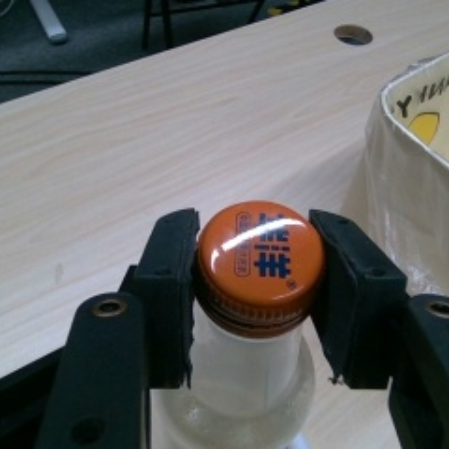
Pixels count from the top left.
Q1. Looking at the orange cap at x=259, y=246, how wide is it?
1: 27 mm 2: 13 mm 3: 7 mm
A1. 1: 27 mm

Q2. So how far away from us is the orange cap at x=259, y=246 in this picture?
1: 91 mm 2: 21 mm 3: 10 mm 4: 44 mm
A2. 1: 91 mm

